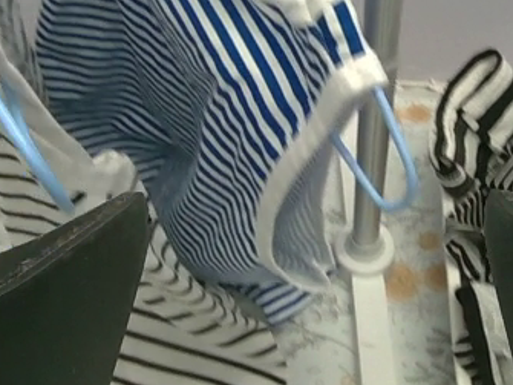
Is the broad-striped garment at pixel (498,138) on the left or right of the gripper as seen in the photo? Right
How far into the scene is the broad-striped garment at pixel (498,138), counting from the camera? 56.4 centimetres
Determine if the black-and-white striped garment at pixel (199,382) is positioned left of the end effector. Yes
Estimate how much forward motion is left before the fingertips draw level with the black-and-white striped garment at pixel (199,382). 7.3 centimetres
